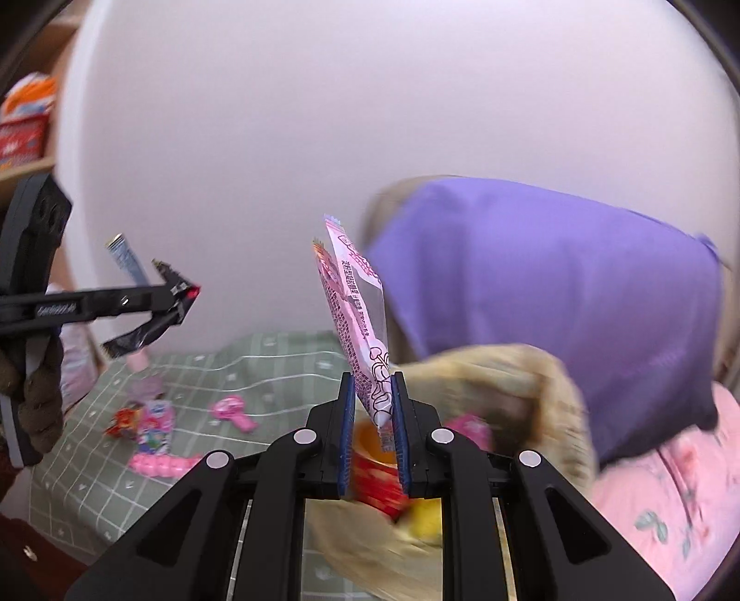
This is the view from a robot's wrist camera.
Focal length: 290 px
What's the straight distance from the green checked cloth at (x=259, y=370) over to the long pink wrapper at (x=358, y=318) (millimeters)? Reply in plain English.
Roughly 336mm in a straight line.
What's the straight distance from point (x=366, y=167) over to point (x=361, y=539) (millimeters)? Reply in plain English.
Roughly 416mm in a straight line.
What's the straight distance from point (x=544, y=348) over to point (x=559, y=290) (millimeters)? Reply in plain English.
Roughly 75mm in a straight line.
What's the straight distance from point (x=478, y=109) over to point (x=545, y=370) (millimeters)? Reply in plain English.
Roughly 365mm in a straight line.
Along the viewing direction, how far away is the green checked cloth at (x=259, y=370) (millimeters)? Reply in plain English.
That's 403mm.
